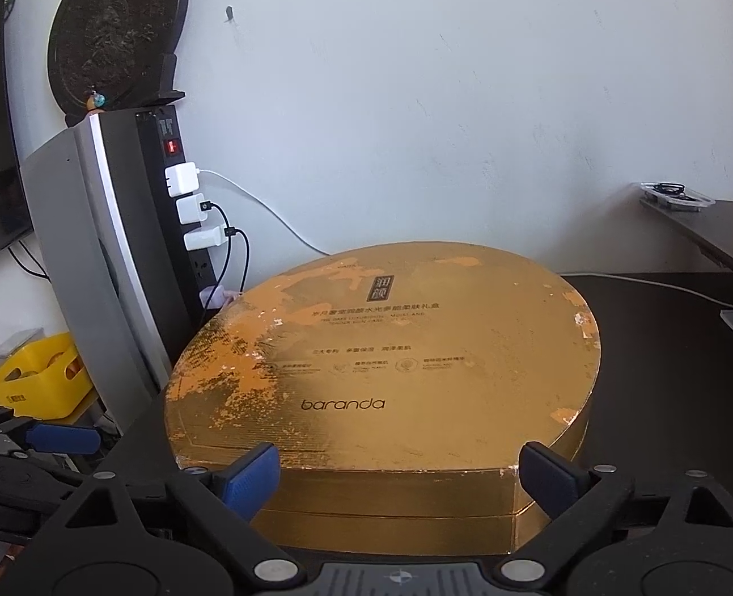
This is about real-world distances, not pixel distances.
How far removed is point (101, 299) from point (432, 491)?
0.60 m

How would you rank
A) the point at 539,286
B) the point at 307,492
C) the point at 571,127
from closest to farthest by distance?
the point at 307,492 < the point at 539,286 < the point at 571,127

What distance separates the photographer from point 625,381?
358 millimetres

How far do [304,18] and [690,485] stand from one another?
713 millimetres

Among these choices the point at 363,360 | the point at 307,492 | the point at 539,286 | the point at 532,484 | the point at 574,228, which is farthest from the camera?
the point at 574,228

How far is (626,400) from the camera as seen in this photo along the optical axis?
0.34 metres

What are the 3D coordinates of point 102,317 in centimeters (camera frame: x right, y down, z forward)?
(-43.6, 1.9, 59.6)

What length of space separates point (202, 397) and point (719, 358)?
53.0 centimetres

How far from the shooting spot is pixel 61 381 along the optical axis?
670 millimetres

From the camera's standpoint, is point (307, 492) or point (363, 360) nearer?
point (307, 492)

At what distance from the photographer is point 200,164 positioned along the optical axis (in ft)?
2.26

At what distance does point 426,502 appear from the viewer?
218mm

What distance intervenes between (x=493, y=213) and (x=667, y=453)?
0.44 metres

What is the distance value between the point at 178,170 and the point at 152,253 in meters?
0.14

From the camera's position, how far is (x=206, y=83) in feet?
2.05

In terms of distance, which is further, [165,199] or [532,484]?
[165,199]

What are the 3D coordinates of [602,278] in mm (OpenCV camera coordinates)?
(368, -39, 589)

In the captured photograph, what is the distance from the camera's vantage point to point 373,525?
9.31 inches

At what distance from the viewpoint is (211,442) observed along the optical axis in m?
0.26

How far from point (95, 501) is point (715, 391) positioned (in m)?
0.47

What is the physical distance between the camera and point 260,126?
0.64 meters

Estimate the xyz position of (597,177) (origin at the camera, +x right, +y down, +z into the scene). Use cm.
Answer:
(34.5, -19.2, 55.5)

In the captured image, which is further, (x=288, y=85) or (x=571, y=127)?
(x=288, y=85)
